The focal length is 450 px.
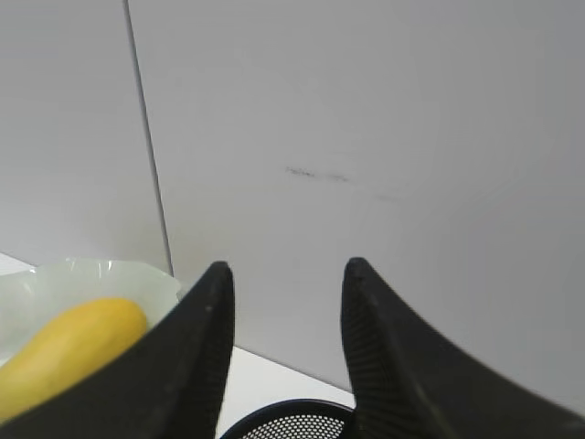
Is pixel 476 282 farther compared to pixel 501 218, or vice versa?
pixel 476 282

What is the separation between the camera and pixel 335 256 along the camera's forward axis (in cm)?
29.5

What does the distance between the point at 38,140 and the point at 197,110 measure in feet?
0.671

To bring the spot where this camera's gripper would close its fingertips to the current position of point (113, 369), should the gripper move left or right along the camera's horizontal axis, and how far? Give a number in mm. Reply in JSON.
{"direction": "left", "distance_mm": 28}

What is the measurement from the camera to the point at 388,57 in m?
0.228

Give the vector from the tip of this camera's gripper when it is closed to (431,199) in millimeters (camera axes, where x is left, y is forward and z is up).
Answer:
(-76, 124, 27)

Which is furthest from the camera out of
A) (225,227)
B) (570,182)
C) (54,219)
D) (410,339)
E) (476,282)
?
(54,219)

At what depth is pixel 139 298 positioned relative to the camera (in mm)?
397

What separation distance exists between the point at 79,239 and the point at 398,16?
1.221 feet

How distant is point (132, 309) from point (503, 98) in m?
0.308

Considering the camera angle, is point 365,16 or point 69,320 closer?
point 365,16

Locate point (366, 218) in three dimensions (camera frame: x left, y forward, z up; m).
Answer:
(-0.044, 0.271, -0.009)

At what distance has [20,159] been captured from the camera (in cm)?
44.8

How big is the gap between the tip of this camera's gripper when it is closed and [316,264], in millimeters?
186

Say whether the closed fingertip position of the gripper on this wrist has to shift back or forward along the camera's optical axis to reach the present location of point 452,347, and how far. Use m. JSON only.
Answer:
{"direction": "back", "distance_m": 0.041}

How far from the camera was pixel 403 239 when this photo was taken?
0.264 metres

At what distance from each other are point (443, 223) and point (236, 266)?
0.167 meters

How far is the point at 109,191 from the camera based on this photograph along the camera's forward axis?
393 millimetres

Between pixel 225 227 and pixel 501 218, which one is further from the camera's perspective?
pixel 225 227

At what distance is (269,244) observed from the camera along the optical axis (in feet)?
1.054

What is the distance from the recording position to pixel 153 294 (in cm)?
39.1

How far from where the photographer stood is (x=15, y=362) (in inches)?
12.12

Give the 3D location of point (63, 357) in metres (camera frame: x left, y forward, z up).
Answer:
(0.159, 0.311, -0.106)

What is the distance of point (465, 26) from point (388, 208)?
10.3cm

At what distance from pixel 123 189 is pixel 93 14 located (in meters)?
0.137

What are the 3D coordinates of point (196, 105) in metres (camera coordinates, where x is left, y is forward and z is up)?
(0.067, 0.305, 0.066)

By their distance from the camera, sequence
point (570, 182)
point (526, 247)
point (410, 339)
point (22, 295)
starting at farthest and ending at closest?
point (22, 295)
point (526, 247)
point (570, 182)
point (410, 339)
